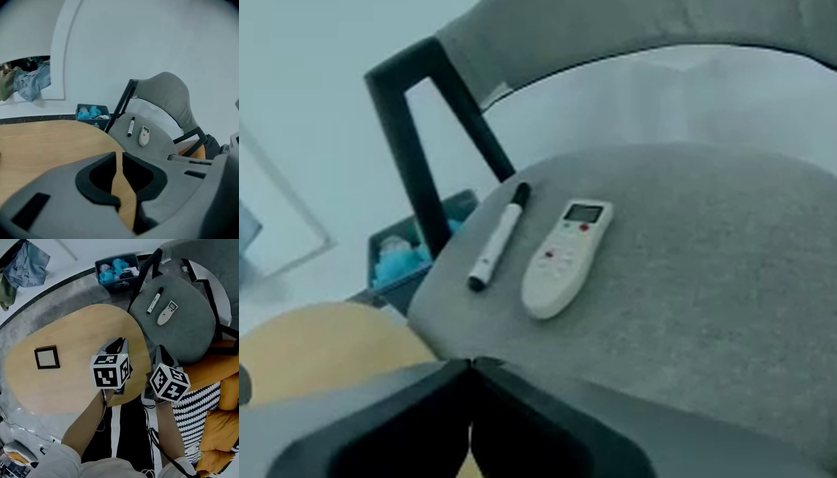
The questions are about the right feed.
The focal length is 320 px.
depth of the black marker located at 495,239 = 0.305 m
the spot at pixel 520,139 depth from viewpoint = 0.800 m
Euclidean distance the spot at pixel 385,54 to the white remote located at 565,252 = 0.565 m
